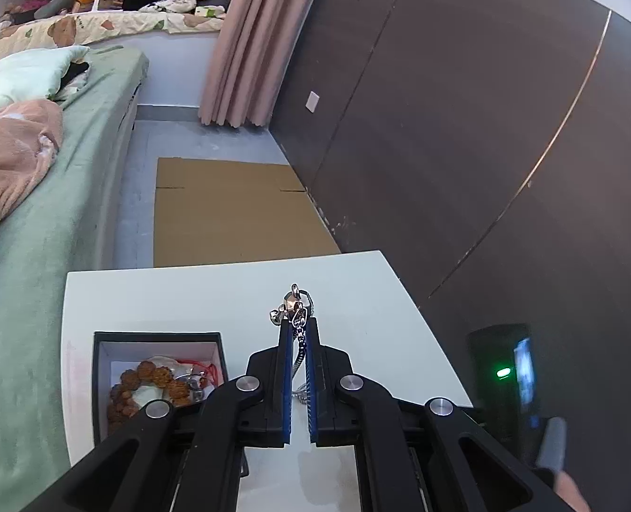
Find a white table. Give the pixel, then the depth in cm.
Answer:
(210, 291), 30.9 cm

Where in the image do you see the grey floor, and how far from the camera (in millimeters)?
(139,178), 1027 millimeters

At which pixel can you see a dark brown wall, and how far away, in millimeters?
[460,130], 667 millimeters

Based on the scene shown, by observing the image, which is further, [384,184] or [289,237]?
[289,237]

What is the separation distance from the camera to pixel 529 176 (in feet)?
1.71

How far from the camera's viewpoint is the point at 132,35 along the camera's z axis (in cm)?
94.2

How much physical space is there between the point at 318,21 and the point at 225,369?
65.04 inches

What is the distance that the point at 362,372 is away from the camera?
1.008 feet

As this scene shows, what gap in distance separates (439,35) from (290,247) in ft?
3.02

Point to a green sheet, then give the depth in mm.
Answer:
[59,215], 285 mm

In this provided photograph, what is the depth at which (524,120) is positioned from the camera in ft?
1.65

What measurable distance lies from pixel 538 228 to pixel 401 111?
57.0 centimetres

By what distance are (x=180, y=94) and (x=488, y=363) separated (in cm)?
180.4

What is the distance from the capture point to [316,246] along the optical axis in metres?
1.13

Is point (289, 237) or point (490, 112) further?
point (289, 237)

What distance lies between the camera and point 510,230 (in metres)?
0.58

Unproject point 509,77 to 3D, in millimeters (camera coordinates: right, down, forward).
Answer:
(499, -444, 505)

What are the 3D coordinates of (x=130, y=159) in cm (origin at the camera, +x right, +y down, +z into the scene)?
(-84.8, -45.2, 109.0)

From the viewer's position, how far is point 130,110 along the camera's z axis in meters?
0.90

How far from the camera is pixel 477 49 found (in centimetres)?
55.5

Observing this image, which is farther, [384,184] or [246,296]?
[384,184]
